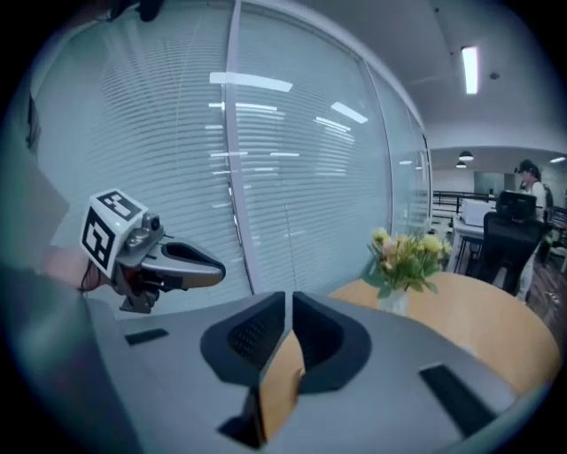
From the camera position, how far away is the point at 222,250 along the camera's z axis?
414 millimetres

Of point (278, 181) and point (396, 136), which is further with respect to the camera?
point (396, 136)

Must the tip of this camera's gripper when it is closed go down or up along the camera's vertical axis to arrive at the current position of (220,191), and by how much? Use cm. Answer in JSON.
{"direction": "up", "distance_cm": 16.1}

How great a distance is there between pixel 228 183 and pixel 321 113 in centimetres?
52.7

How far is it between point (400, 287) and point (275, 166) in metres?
0.50

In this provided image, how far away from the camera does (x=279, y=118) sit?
16.53 inches

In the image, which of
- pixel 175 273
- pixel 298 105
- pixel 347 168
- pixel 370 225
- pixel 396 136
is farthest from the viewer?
pixel 396 136

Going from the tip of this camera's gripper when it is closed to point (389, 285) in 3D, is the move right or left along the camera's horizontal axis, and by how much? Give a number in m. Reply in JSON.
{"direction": "right", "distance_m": 0.224}

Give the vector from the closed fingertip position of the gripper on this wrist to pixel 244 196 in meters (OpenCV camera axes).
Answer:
(-0.120, -0.142, 0.279)

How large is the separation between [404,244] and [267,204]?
1.323 feet

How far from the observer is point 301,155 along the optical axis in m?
0.49

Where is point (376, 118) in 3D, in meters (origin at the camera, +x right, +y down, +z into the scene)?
(0.680, -0.809, 0.727)

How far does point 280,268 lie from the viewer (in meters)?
0.53

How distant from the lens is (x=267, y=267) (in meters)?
0.50

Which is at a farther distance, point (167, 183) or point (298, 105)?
point (298, 105)

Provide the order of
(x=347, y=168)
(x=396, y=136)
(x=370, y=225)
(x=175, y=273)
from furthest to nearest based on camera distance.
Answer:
(x=396, y=136) → (x=370, y=225) → (x=347, y=168) → (x=175, y=273)

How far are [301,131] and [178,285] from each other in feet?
1.98

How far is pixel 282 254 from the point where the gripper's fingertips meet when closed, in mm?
421

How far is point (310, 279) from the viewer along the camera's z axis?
2.044ft

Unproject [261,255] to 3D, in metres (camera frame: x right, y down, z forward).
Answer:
(-0.091, 0.110, 0.480)

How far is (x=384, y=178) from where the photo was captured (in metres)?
0.83

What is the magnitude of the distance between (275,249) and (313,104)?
66.2 centimetres

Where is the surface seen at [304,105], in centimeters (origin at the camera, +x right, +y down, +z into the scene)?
(7.6, -51.9, 45.6)

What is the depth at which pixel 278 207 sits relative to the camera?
18.91 inches

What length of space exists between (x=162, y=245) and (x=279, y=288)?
1.555ft

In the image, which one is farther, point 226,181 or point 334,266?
point 334,266

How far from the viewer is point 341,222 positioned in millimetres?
662
